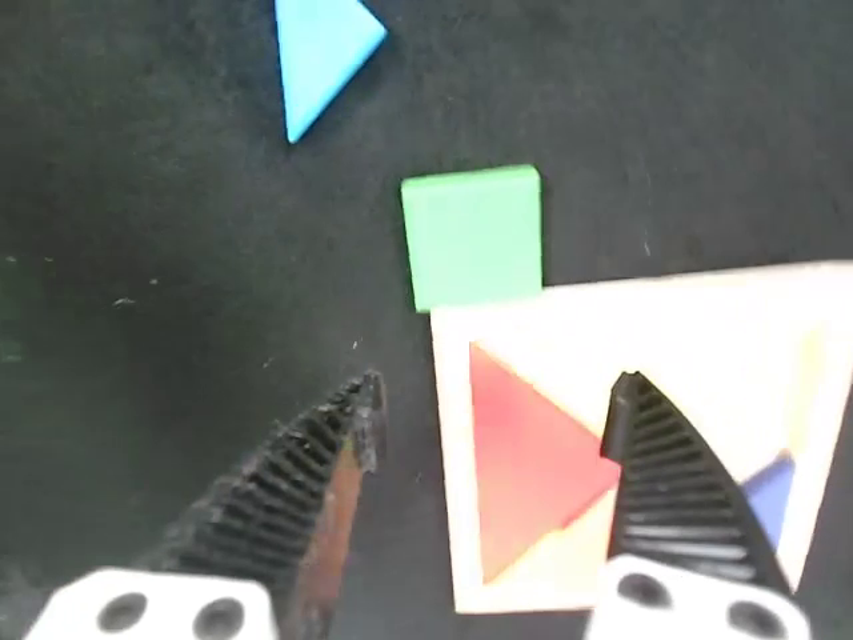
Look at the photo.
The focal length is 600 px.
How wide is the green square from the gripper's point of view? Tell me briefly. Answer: Best guess: 1.5 inches.
